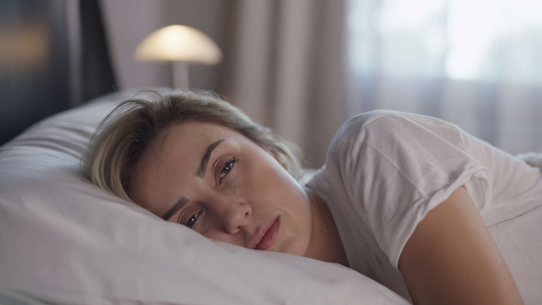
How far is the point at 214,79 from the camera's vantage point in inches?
112

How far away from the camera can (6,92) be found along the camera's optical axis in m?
1.08

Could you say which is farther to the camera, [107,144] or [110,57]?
[110,57]

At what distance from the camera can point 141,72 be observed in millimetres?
2619

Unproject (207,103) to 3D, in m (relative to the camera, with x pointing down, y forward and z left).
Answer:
(-0.14, 1.03, 0.18)

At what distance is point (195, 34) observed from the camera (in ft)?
7.09

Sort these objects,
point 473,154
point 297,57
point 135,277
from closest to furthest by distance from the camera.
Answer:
point 135,277 → point 473,154 → point 297,57

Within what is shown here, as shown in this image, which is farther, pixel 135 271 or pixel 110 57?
pixel 110 57

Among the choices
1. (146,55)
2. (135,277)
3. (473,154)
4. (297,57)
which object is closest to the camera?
(135,277)

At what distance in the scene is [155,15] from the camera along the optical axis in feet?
8.87

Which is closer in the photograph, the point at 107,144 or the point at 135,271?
the point at 135,271

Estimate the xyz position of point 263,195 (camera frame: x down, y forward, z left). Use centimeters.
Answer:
(9, 76, 2)

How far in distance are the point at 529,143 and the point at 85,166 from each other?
2686 mm

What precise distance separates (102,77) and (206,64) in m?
0.67

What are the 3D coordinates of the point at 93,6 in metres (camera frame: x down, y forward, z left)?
(-0.90, 2.22, 1.10)

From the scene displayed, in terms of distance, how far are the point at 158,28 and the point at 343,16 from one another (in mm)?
1386

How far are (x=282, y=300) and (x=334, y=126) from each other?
215 centimetres

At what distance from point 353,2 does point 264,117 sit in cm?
102

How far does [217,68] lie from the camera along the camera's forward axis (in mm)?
2826

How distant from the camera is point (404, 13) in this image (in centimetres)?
243

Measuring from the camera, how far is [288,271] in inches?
23.4

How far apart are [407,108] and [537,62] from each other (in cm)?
84

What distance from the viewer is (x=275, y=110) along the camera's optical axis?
2.68 metres
